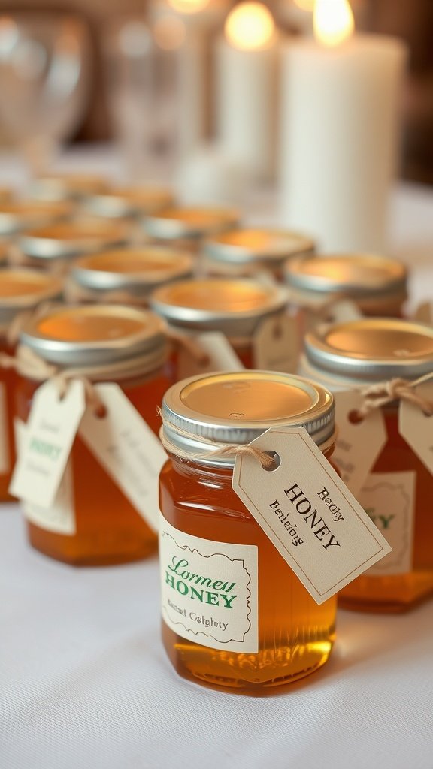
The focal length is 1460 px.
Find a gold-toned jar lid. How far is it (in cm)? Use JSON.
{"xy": [242, 411], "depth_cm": 44.5}
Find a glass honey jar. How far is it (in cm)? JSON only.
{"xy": [231, 541], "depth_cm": 43.3}
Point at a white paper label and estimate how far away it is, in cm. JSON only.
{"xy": [308, 513], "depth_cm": 43.4}
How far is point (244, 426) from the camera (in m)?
0.427
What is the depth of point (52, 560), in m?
0.532
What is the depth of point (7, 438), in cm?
56.9
